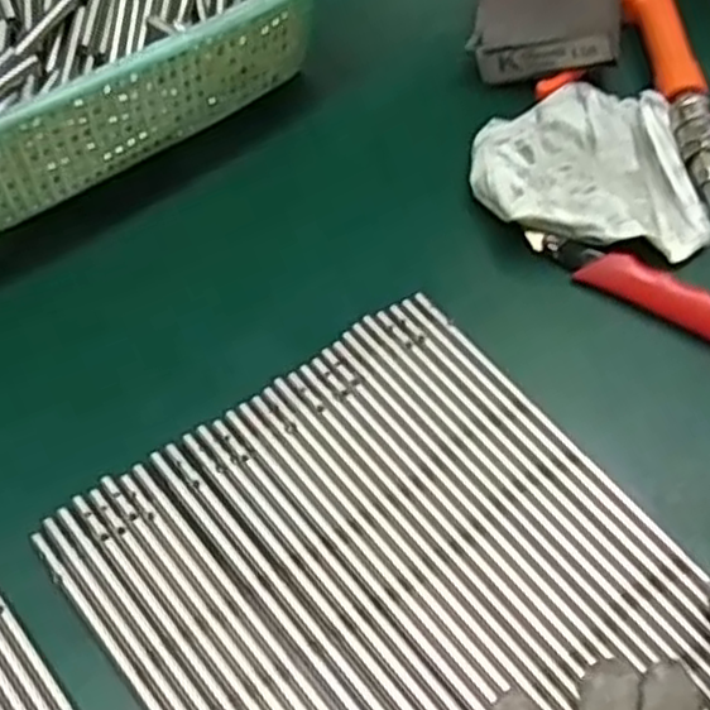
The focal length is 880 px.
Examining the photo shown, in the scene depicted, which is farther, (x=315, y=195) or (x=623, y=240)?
(x=315, y=195)

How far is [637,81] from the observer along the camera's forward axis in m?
0.465

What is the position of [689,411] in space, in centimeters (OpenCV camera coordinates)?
(14.2, 2.3, 36.2)

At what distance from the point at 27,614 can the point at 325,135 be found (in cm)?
26.4

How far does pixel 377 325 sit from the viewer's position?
0.382 m

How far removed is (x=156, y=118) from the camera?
41.3cm

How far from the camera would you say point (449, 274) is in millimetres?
396

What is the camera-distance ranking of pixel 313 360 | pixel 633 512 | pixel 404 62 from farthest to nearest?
pixel 404 62, pixel 313 360, pixel 633 512

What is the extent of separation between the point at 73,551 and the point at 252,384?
0.305 ft

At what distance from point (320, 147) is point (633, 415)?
8.16 inches

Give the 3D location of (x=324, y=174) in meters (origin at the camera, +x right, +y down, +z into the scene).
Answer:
(-0.014, -0.087, 0.443)

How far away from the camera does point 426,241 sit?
1.340ft

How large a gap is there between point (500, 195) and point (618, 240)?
0.182 ft

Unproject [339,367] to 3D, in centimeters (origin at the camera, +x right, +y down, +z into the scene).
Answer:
(-0.6, 0.5, 37.3)

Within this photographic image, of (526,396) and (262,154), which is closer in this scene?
(526,396)

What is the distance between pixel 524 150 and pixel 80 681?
0.290m

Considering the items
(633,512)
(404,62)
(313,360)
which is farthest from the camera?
(404,62)

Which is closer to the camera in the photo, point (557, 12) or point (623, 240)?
point (623, 240)

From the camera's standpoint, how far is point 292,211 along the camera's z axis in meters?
0.431

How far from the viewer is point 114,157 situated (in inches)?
16.24

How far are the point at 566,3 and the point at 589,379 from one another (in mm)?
188

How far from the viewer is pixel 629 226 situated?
381 millimetres

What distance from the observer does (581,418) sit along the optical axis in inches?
14.07
